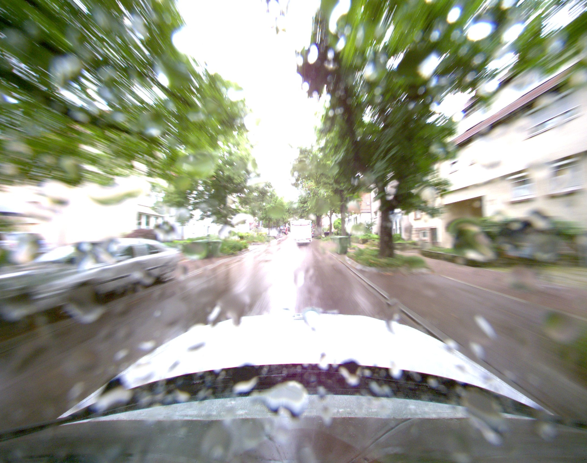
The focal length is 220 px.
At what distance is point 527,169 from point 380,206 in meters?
8.00

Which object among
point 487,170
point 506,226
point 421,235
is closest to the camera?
point 506,226

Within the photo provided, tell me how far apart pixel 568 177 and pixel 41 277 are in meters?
16.3

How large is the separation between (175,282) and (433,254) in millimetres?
11058

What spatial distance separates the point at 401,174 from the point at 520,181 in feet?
26.7

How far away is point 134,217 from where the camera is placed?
1693 cm

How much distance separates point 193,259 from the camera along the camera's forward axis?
1220 centimetres

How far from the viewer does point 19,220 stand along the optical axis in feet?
22.6

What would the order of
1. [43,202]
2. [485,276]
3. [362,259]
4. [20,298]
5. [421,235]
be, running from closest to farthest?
[20,298], [485,276], [362,259], [43,202], [421,235]

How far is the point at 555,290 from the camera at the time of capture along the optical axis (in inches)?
194

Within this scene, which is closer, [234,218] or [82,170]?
[82,170]

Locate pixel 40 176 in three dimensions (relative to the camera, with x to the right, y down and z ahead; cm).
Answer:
(-705, -146, 602)

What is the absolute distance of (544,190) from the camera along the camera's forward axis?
9.41m

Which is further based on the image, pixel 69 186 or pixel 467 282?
pixel 69 186

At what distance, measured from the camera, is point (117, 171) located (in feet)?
24.8

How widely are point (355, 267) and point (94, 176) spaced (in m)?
9.23

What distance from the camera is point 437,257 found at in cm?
1026

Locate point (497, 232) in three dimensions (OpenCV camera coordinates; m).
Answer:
(5.13, 0.07, 5.62)

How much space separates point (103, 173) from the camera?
7.16 m

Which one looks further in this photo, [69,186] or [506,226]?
[69,186]

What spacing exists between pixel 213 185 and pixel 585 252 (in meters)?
18.9

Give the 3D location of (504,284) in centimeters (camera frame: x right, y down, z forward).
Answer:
(524, 135, 555)

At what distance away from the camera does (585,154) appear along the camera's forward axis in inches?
320
